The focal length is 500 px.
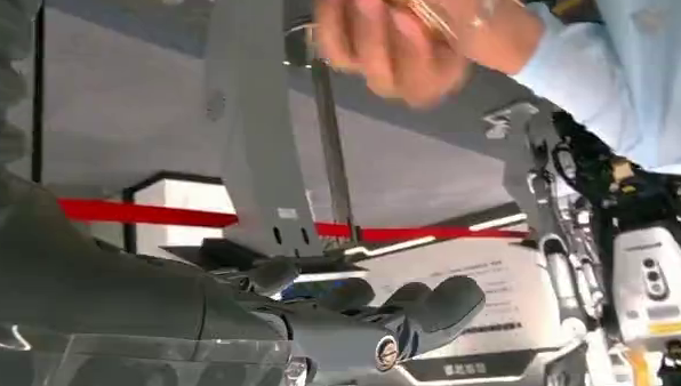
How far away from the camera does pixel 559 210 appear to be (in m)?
1.793

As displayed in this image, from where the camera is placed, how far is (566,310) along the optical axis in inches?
67.34

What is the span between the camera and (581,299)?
168.7 cm

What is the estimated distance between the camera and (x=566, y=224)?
1798mm
